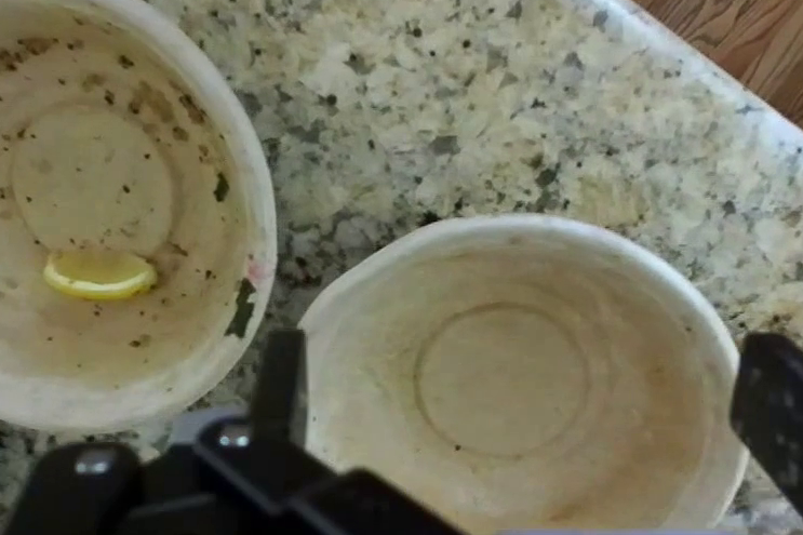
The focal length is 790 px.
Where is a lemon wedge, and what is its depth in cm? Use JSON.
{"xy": [99, 276], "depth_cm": 39.8}
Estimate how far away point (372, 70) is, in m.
0.365
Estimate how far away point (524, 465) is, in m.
0.419
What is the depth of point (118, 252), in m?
0.404
